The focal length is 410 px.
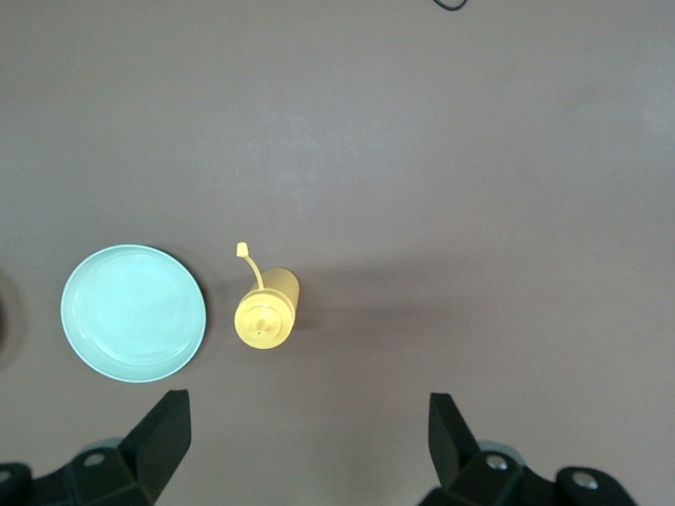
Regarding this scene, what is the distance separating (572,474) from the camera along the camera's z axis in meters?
0.098

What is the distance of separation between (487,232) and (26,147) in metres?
0.655

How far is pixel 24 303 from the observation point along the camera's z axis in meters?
0.581

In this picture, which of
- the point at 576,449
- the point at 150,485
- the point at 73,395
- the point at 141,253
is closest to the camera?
the point at 150,485

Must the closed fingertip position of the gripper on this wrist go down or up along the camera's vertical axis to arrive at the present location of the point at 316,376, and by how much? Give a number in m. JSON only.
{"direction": "down", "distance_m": 0.123}

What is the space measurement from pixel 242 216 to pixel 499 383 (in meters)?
0.461

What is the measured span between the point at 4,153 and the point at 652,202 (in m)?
0.923

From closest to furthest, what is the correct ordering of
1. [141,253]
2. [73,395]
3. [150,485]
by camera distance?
[150,485] → [141,253] → [73,395]

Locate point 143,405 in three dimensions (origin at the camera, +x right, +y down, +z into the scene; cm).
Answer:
(-29.5, 22.6, 60.8)

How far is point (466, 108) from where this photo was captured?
570mm

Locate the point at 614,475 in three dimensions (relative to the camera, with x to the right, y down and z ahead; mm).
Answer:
(440, 355, 649)

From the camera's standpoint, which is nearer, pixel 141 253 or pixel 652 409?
pixel 141 253

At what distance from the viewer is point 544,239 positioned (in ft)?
1.962

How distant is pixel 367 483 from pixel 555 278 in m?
0.428

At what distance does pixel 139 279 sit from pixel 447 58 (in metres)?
0.530

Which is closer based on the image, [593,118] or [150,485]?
[150,485]

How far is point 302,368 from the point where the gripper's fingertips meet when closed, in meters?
0.461

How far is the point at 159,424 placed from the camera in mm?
125

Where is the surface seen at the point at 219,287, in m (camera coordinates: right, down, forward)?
(-0.174, 0.047, 0.589)

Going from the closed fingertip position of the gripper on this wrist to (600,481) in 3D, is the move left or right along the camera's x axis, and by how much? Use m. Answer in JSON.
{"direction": "right", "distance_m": 0.071}

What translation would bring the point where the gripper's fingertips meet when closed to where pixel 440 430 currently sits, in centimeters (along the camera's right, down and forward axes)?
(4.3, -0.4, -3.4)

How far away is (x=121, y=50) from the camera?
21.33 inches

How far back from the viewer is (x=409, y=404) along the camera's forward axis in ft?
2.043

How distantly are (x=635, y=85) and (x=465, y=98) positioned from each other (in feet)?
0.807

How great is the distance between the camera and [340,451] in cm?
63.0

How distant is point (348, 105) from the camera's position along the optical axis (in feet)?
1.849
